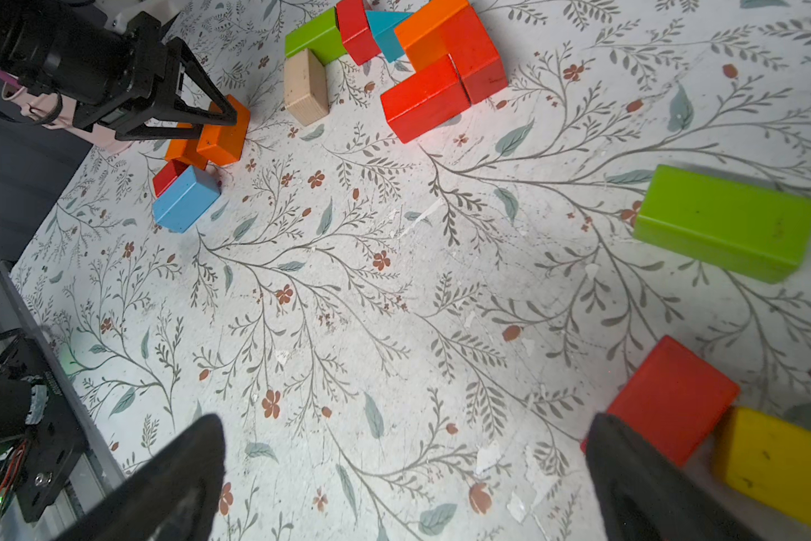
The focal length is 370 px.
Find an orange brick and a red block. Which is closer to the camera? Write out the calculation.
Orange brick: at (223, 138), depth: about 37.6 cm
Red block: at (426, 99), depth: about 26.9 cm
Depths: 26.9 < 37.6
Answer: red block
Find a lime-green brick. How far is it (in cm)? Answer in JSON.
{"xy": [738, 226], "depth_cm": 16.4}
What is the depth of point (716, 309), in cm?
18.1
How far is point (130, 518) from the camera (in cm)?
6.5
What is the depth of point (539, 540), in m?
0.177
